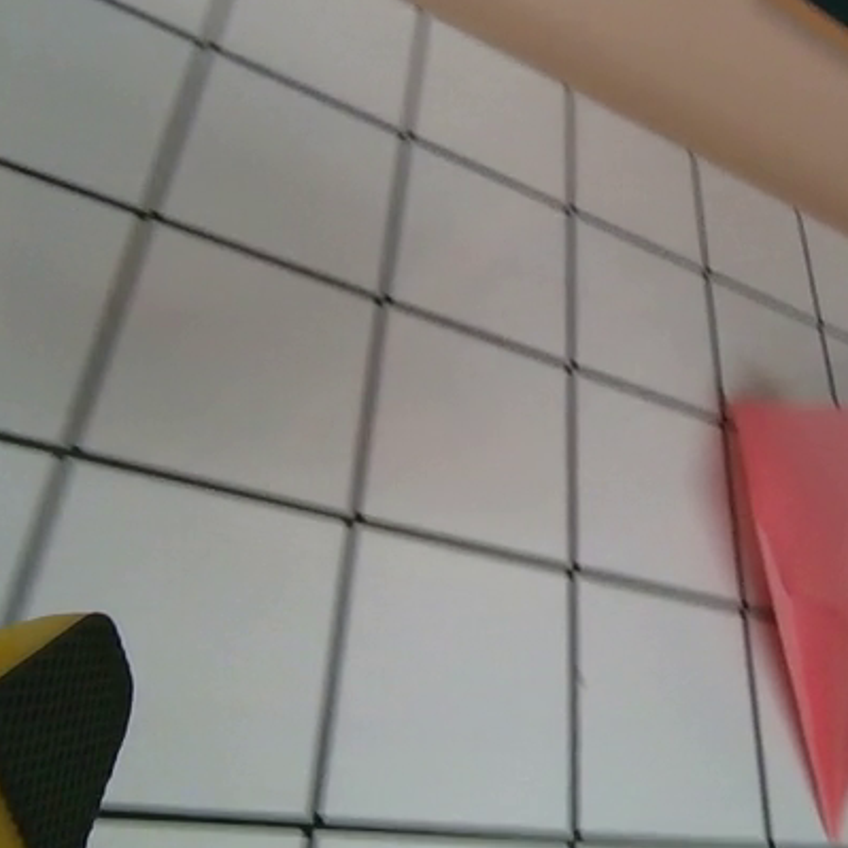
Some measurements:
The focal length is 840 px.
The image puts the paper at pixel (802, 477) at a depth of 412mm.
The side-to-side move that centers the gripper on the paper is 137mm right.
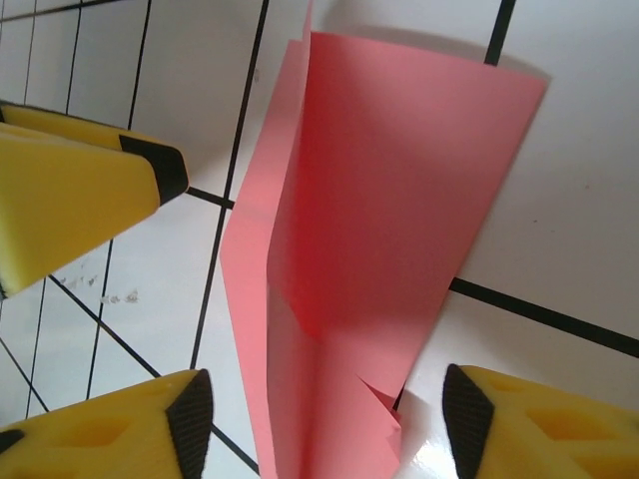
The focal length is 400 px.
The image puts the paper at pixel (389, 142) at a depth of 126mm.
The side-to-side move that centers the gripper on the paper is 20mm right.
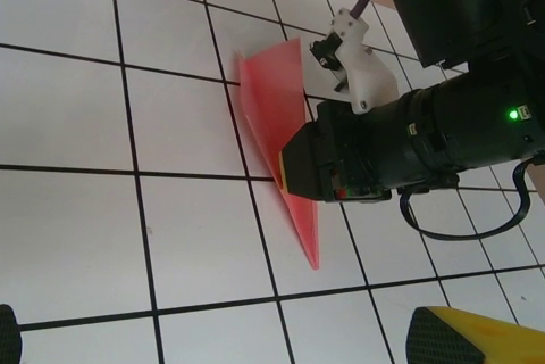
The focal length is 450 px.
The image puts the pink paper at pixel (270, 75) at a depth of 426mm.
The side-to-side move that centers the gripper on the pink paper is 57mm right.
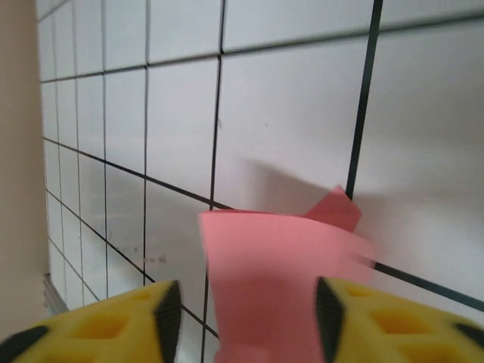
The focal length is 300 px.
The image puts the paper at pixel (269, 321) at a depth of 172mm.
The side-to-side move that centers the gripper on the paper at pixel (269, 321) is 14mm right.
